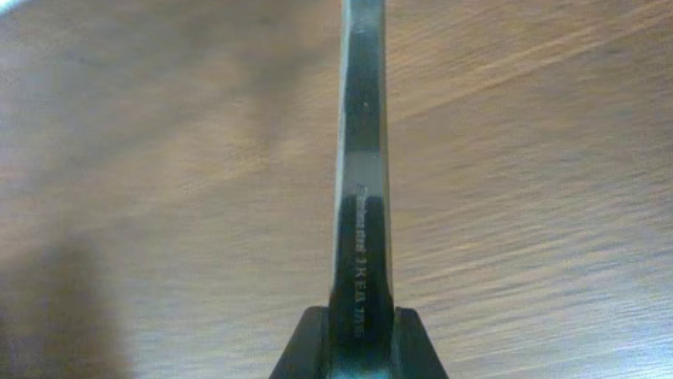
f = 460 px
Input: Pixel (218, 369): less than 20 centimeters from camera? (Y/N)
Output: N
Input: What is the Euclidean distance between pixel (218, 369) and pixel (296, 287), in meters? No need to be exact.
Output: 0.06
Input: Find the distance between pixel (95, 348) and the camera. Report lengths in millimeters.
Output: 275
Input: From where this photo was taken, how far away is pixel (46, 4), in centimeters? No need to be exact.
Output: 27
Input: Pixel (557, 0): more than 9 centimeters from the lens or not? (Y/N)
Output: Y
